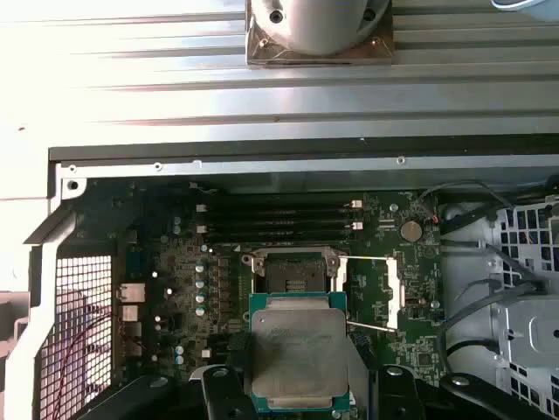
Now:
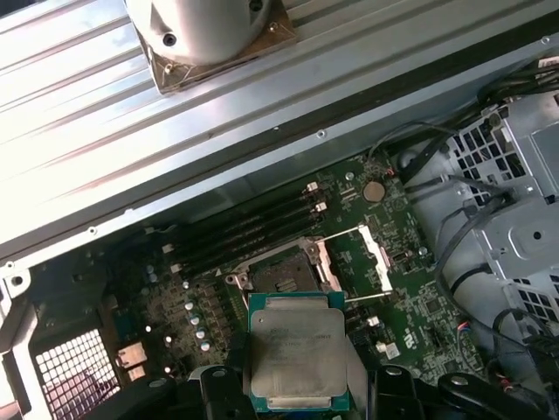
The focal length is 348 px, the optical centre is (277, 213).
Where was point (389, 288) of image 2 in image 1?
[394, 326]
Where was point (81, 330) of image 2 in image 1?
[98, 251]
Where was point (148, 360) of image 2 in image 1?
[144, 304]
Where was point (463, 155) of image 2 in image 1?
[509, 230]
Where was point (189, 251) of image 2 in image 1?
[219, 218]
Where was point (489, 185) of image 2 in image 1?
[524, 268]
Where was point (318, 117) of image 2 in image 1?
[404, 144]
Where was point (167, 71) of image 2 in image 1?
[261, 44]
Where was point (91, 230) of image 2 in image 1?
[156, 166]
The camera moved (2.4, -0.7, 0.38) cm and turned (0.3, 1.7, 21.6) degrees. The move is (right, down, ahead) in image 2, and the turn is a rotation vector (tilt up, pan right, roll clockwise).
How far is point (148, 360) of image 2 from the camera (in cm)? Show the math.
In image 1: (144, 304)
Lens distortion: small
With the camera's turn undone = (144, 304) rotated by (-0.3, -1.7, -21.6) degrees = (176, 352)
Disparity in x = 176 - 148 = 28 px
Pixels from centre = 176 - 277 = -101 px
Depth = (focal length × move right - pixels from centre × move ahead) / disparity = (348 × 2.4 - (-101) × 0.38) / 28 = (835.2 - (-38.38)) / 28 = 873.58 / 28 = 31.2 cm
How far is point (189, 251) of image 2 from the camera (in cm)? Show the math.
In image 1: (219, 218)
Lens distortion: small
With the camera's turn undone = (219, 218) rotated by (-0.3, -1.7, -21.6) degrees = (215, 243)
Disparity in x = 215 - 189 = 26 px
Pixels from centre = 215 - 277 = -62 px
Depth = (focal length × move right - pixels from centre × move ahead) / disparity = (348 × 2.4 - (-62) × 0.38) / 26 = (835.2 - (-23.56)) / 26 = 858.76 / 26 = 33.0 cm
